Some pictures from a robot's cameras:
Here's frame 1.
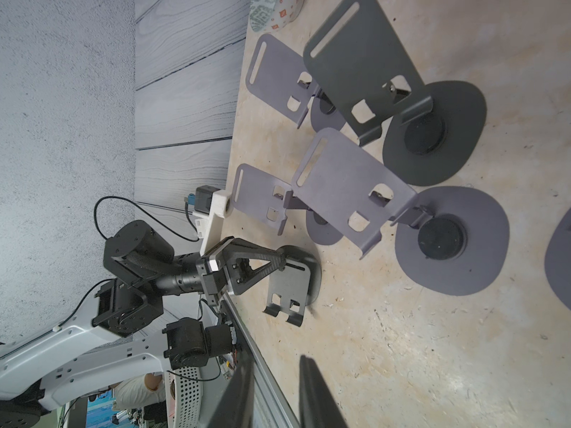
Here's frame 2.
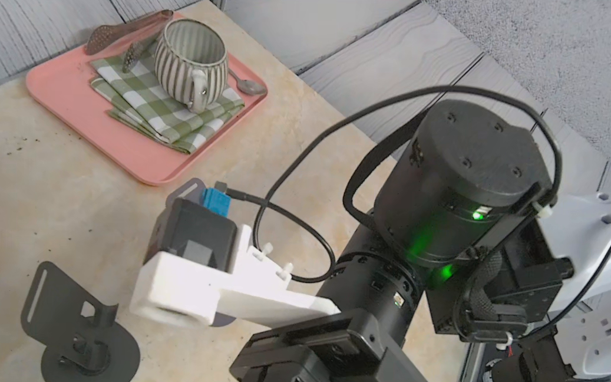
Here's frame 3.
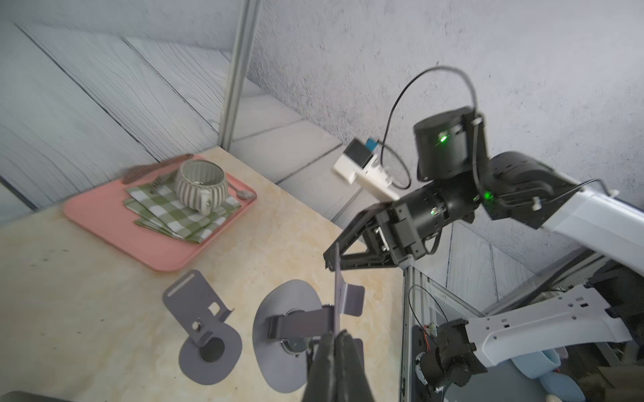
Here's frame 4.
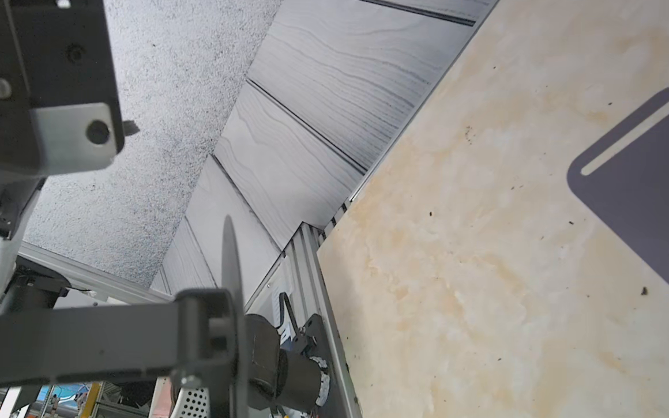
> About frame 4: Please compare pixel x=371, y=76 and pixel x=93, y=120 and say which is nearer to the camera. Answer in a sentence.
The nearer to the camera, of pixel x=371, y=76 and pixel x=93, y=120, is pixel x=93, y=120.
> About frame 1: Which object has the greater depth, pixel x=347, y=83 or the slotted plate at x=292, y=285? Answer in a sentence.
In terms of distance to the camera, between pixel x=347, y=83 and the slotted plate at x=292, y=285 the larger belongs to the slotted plate at x=292, y=285.
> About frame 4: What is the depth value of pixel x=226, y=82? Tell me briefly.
The distance from the camera to pixel x=226, y=82 is 56.3 cm.
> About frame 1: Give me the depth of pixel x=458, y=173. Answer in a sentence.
Relative to the camera, pixel x=458, y=173 sits at a depth of 20.1 cm.
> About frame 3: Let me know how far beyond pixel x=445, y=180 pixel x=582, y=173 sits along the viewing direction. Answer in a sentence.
Along the optical axis, pixel x=582, y=173 is offset behind pixel x=445, y=180 by 23.1 cm.
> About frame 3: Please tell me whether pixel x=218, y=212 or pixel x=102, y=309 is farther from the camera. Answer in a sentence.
Of the two, pixel x=218, y=212 and pixel x=102, y=309, the farther is pixel x=218, y=212.
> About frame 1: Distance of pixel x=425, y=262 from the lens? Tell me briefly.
The camera sees pixel x=425, y=262 at a depth of 21.6 cm.
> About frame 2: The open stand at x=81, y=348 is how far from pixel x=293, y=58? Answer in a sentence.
The real-world distance between pixel x=293, y=58 and the open stand at x=81, y=348 is approximately 64.4 cm.
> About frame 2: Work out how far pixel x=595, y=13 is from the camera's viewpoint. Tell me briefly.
Pixel x=595, y=13 is at a depth of 58.9 cm.
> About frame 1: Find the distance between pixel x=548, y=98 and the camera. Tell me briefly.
The camera sees pixel x=548, y=98 at a depth of 16.3 cm.
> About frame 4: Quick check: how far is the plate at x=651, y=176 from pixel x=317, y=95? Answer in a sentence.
The segment joining the plate at x=651, y=176 and pixel x=317, y=95 has a length of 40.3 cm.
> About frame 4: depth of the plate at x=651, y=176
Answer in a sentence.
The range from the camera to the plate at x=651, y=176 is 29.9 cm.
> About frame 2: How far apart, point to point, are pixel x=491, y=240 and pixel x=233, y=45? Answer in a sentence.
The direct distance between pixel x=491, y=240 and pixel x=233, y=45 works out to 65.4 cm.
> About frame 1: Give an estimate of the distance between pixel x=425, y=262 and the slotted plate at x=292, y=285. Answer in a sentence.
Measured point to point, pixel x=425, y=262 and the slotted plate at x=292, y=285 are 17.3 cm apart.
